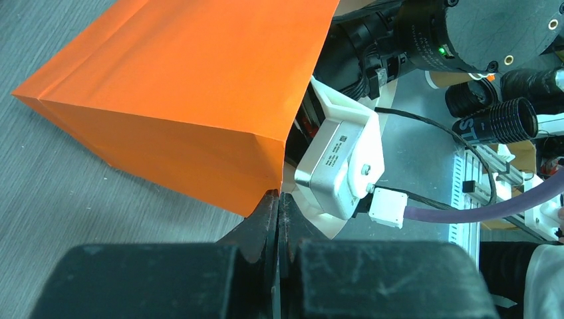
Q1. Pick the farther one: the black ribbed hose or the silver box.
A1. the black ribbed hose

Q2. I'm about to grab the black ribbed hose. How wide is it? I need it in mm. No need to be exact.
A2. approx. 79 millimetres

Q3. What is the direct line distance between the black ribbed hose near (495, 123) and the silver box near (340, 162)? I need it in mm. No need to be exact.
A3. approx. 635 millimetres

